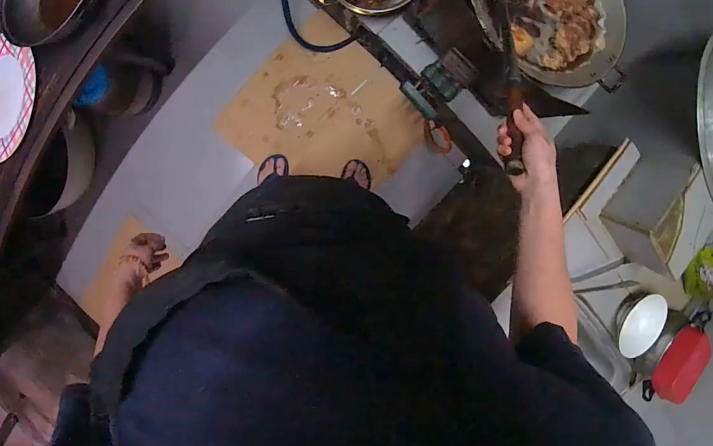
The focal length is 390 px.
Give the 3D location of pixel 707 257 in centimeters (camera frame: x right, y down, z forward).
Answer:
(83.2, 8.2, 63.9)

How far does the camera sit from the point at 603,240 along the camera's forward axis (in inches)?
28.62

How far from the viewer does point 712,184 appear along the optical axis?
1.756ft

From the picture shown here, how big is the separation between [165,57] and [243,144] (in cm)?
43.1

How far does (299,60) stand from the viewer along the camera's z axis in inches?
48.00

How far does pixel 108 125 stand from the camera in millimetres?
1085

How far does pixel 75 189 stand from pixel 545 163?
1.412 m

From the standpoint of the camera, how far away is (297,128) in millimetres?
1283

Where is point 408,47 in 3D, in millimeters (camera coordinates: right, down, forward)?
(141, -494, 1012)

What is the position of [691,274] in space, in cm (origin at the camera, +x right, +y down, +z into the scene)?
(85.0, 13.3, 71.1)

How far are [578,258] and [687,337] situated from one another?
1.366ft

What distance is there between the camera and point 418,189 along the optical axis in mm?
1345

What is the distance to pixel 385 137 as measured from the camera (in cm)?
130.9

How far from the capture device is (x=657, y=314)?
0.721 meters

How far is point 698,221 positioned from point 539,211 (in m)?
0.465

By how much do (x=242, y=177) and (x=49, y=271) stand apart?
1.039m

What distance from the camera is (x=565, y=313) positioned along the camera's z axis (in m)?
0.375
